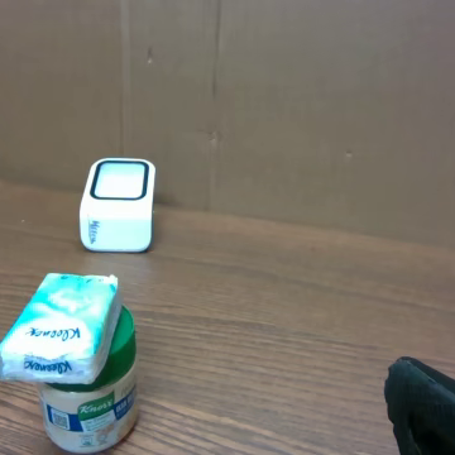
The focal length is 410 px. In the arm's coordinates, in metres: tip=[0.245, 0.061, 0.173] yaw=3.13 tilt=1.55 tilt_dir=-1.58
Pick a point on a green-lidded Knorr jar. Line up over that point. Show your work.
Green-lidded Knorr jar: pixel (90, 407)
Spot straight below the gripper: below the picture
Offset right in the picture ≈ -0.057 m
Offset up in the picture ≈ 0.105 m
Picture right, in the arm's axes = (cos(yaw), sin(yaw)) = (cos(3.13), sin(3.13)) = (-1.000, 0.012)
Picture up, in the arm's axes = (-sin(yaw), cos(yaw)) = (-0.012, -1.000)
Move = offset right * picture right + offset up * picture up = -0.057 * (-1.000, 0.012) + 0.105 * (-0.012, -1.000) = (0.056, -0.106) m
Target = tip + move = (0.245, 0.061) + (0.056, -0.106) = (0.301, -0.045) m
Distance to move = sqrt(0.056^2 + (-0.106)^2) = 0.120 m
Lined up before the move (within 0.02 m)? 0.120 >= 0.02, so no
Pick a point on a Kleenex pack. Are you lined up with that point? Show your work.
Kleenex pack: pixel (58, 330)
Spot straight below the gripper: below the picture
Offset right in the picture ≈ -0.069 m
Offset up in the picture ≈ 0.102 m
Picture right, in the arm's axes = (cos(yaw), sin(yaw)) = (cos(3.13), sin(3.13)) = (-1.000, 0.012)
Picture up, in the arm's axes = (-sin(yaw), cos(yaw)) = (-0.012, -1.000)
Move = offset right * picture right + offset up * picture up = -0.069 * (-1.000, 0.012) + 0.102 * (-0.012, -1.000) = (0.068, -0.103) m
Target = tip + move = (0.245, 0.061) + (0.068, -0.103) = (0.313, -0.042) m
Distance to move = sqrt(0.068^2 + (-0.103)^2) = 0.123 m
Lined up (within 0.02 m)? 0.123 >= 0.02, so no
